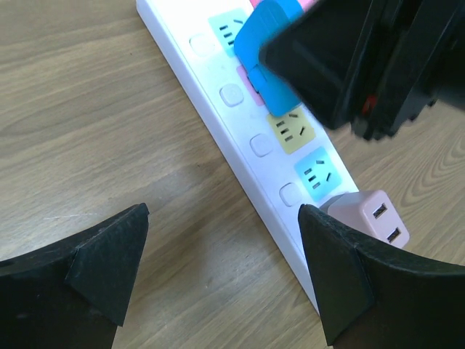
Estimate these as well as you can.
- fingertip approach distance the power strip: 6.0 centimeters.
- side shift to align with the power strip: 4.3 centimeters right.
- distance from camera to the blue plug at (273, 14): 16.6 centimeters.
